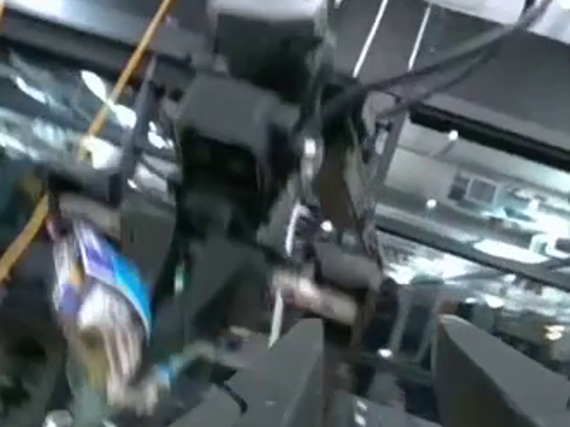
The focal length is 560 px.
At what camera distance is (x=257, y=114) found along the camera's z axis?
266mm

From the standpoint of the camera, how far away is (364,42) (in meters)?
3.631

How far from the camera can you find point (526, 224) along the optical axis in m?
3.572

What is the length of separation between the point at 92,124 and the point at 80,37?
60.6 cm

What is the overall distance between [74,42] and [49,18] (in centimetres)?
22.4

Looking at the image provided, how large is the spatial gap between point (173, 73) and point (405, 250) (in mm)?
1940

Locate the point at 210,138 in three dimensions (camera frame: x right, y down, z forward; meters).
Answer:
(-0.034, -0.034, 0.263)

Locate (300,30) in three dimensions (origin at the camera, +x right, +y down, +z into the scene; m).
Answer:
(0.009, -0.095, 0.296)

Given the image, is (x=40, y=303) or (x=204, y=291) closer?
(x=204, y=291)

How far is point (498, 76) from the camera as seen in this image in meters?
3.582

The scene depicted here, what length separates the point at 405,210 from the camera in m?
3.686

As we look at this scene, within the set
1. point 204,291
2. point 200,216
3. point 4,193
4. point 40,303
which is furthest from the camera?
point 4,193

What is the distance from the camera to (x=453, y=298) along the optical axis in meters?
3.586

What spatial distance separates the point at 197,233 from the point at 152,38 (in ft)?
12.400

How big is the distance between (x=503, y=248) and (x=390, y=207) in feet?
2.591

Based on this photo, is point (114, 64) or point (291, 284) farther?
point (114, 64)

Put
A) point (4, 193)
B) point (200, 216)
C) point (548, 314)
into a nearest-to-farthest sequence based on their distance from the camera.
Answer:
point (200, 216) → point (548, 314) → point (4, 193)

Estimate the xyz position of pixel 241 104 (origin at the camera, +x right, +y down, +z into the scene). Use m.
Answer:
(-0.020, -0.052, 0.270)

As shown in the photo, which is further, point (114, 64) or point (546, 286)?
point (114, 64)

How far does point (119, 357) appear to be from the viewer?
9.36 inches

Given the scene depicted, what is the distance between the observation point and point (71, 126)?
3.890 meters

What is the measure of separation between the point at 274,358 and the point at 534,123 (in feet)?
12.628

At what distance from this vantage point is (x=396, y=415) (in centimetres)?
139.5
